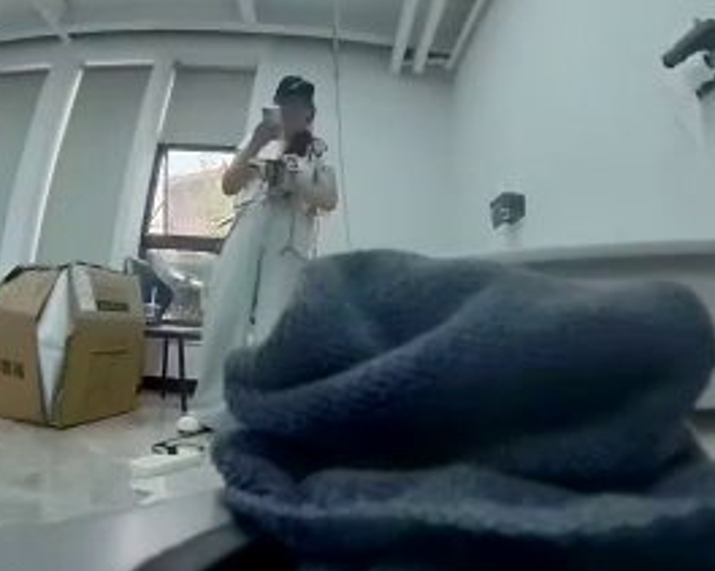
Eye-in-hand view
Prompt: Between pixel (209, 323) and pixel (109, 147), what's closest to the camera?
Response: pixel (209, 323)

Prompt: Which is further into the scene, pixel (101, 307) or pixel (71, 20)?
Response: pixel (71, 20)

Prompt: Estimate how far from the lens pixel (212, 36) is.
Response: 2.96 m

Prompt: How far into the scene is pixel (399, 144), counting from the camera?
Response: 2.84 m

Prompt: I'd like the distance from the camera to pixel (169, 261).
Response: 2.97 m

